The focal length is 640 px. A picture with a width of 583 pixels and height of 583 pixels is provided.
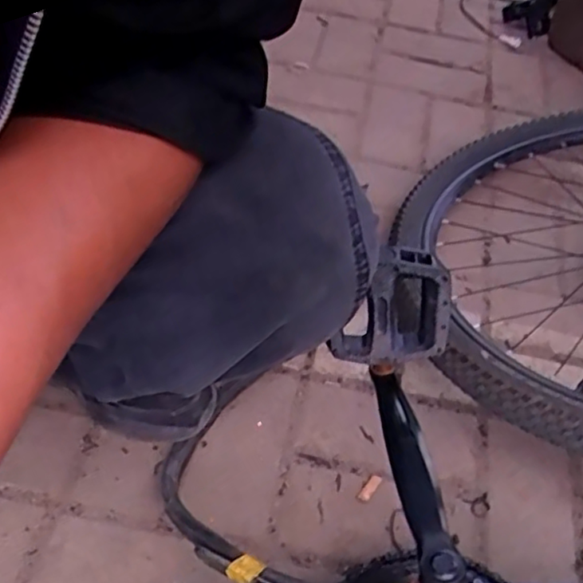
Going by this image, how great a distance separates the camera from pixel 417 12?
1135 millimetres

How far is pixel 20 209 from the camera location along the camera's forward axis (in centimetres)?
24.5

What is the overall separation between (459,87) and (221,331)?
0.801 metres

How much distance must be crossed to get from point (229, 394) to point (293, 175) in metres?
0.383

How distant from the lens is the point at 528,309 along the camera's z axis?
2.342 ft

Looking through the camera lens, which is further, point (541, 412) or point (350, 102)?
point (350, 102)

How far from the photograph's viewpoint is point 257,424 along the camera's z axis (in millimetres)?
637

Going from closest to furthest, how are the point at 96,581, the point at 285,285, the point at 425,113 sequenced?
the point at 285,285
the point at 96,581
the point at 425,113

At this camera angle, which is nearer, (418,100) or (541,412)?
(541,412)

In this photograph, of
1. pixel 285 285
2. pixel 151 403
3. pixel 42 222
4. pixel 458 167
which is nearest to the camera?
pixel 42 222

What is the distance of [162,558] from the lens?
55.2 cm

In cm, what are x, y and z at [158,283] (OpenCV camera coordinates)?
(-6.6, -0.3, 32.2)

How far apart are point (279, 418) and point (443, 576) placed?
29.6 centimetres

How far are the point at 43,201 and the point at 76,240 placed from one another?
0.018m

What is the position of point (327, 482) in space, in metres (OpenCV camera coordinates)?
(0.035, 0.186, 0.610)

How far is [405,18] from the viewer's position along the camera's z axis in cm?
111.5

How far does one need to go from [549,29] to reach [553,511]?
0.760 meters

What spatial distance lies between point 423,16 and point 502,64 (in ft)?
0.630

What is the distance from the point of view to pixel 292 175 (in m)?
0.304

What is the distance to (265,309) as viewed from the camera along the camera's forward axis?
300 millimetres

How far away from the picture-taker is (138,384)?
338 mm

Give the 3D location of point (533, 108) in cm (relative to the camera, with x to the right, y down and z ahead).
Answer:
(33.4, -24.8, 90.6)

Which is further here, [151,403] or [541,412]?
[151,403]
